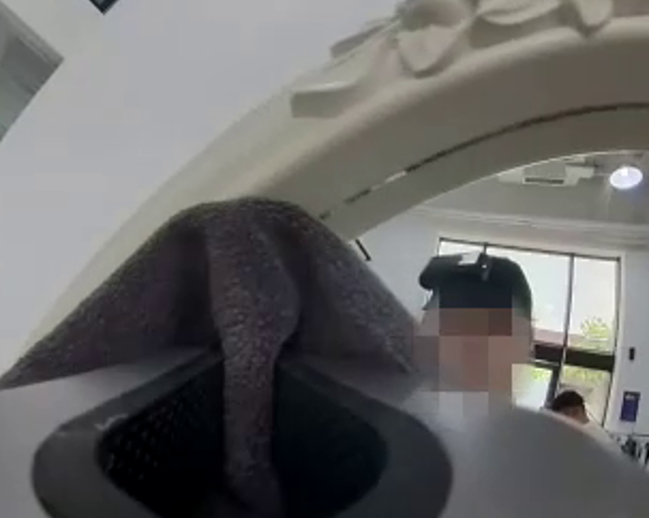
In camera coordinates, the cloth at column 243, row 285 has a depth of 9.3cm.
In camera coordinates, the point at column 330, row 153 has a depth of 11.1cm.
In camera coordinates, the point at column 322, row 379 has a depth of 8.8cm.
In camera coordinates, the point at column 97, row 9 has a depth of 146.2cm.
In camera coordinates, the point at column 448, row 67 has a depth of 9.8cm.
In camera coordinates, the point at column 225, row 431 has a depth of 9.7cm.
